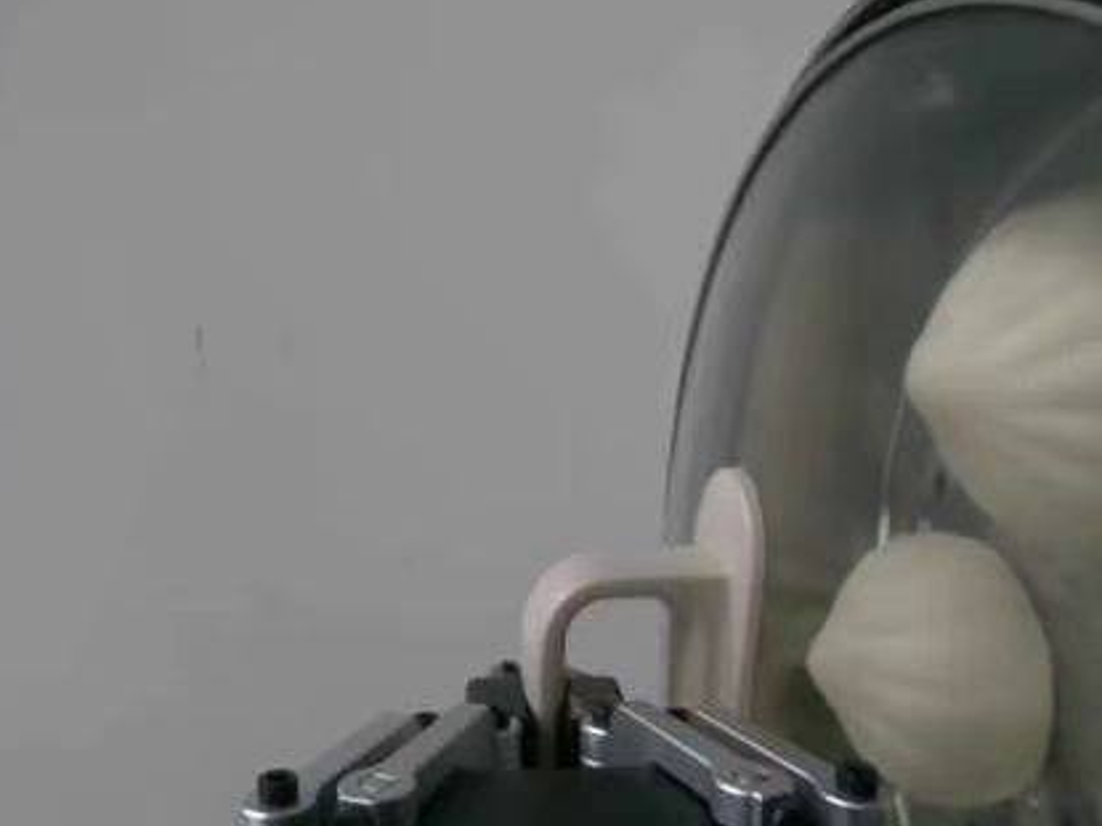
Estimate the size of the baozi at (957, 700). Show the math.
True size ≈ 7.6 cm
Opposite edges: (870, 555), (1013, 792)
Size in pixels = √((1013 - 870)² + (792 - 555)²) = 277 px
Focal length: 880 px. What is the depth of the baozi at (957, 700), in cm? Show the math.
Depth = focal length × true size / size in pixels = 880 × 7.6 / 277 = 24.1 cm
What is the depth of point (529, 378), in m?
0.519
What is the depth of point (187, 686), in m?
0.527
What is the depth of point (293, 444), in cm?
52.2
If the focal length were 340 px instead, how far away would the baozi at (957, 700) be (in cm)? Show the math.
Depth = focal length × true size / size in pixels = 340 × 7.6 / 277 = 9.3 cm
